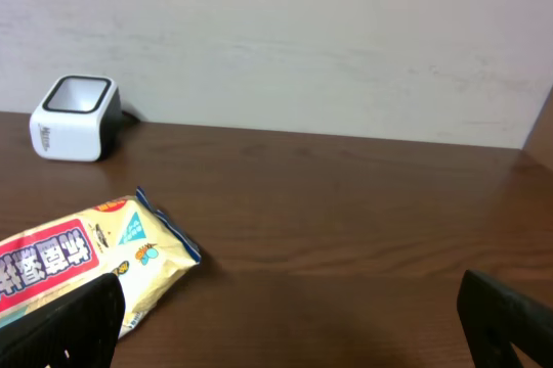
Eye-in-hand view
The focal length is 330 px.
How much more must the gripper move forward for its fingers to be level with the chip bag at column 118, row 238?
6.1 in

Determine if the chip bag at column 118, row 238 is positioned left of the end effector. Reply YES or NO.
YES

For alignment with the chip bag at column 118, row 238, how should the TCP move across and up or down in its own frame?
5.4 in left, then 3.3 in down

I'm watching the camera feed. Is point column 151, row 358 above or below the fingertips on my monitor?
below

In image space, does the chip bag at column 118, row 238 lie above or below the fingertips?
above

